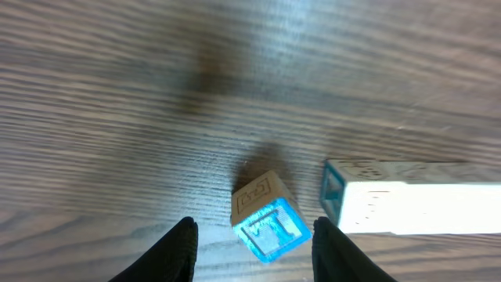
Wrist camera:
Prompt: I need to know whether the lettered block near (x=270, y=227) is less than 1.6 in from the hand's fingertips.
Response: yep

